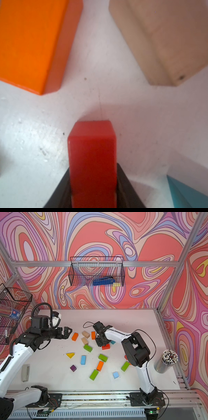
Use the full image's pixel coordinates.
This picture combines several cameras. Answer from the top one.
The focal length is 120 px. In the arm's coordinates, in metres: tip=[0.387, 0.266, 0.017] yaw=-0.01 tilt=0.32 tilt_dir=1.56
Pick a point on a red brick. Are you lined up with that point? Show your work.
Red brick: at (92, 153)
Where the gripper would land: (97, 170)
Gap right in the image ≈ -0.003 m
Gap up in the image ≈ 0.029 m
Image right, in the arm's axes = (cos(yaw), sin(yaw)) = (cos(-0.01), sin(-0.01)) = (1.000, -0.010)
Image up, in the arm's axes = (-sin(yaw), cos(yaw)) = (0.010, 1.000)
Move = gap right · image right + gap up · image up = -0.003 · (1.000, -0.010) + 0.029 · (0.010, 1.000) = (-0.003, 0.029) m
New position = tip + move = (0.387, 0.266) + (-0.003, 0.029) = (0.384, 0.295) m
Distance to move = √((-0.003)² + 0.029²) = 0.029 m
Lined up (within 0.02 m)? 0.029 ≥ 0.02, so no
